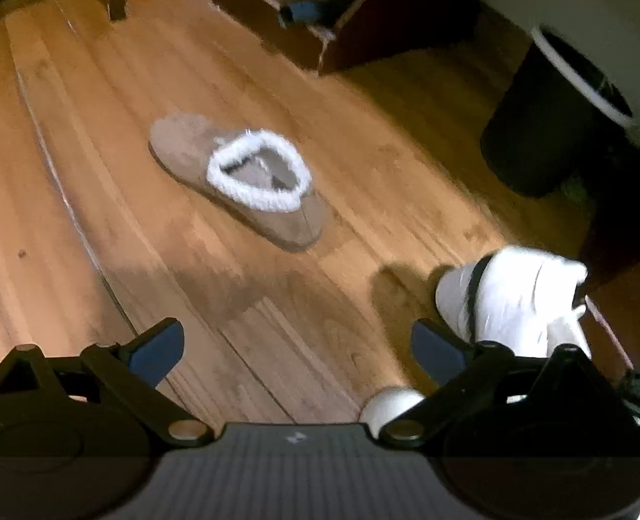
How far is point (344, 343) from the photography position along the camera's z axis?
1.212 feet

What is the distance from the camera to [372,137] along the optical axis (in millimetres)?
515

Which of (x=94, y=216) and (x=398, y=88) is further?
(x=398, y=88)

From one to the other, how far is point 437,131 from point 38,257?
1.954 feet

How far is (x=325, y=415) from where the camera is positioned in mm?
331

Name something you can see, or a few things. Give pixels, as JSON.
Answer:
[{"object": "held white sneaker", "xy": [513, 302]}]

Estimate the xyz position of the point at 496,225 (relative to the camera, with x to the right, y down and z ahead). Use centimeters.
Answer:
(26.3, -5.0, 51.0)

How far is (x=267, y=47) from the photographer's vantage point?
1.850 feet

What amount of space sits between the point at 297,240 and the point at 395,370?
0.556 ft

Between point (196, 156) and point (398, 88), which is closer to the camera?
point (196, 156)

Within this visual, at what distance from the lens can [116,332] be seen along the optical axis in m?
0.307

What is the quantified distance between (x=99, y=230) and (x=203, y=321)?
151 millimetres

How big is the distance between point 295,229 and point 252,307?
9.4 cm

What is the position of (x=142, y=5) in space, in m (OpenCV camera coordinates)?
(-0.347, -0.512, 0.553)

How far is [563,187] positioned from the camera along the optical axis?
611 mm

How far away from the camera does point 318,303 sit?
38.1 cm

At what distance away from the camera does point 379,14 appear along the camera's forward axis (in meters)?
0.527
